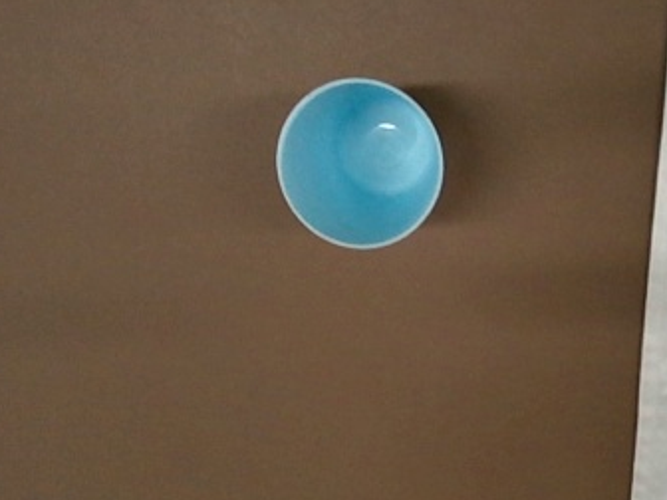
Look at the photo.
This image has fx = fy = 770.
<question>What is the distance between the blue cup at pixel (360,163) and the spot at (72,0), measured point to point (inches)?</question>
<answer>7.0 inches</answer>
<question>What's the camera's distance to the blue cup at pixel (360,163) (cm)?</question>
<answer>44.0 centimeters</answer>
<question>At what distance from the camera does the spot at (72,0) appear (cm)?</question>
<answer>45.6 centimeters</answer>
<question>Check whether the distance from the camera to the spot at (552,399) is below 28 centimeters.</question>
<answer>No</answer>
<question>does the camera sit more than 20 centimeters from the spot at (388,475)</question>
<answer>Yes</answer>
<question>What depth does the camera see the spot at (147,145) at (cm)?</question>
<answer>46.6 centimeters</answer>
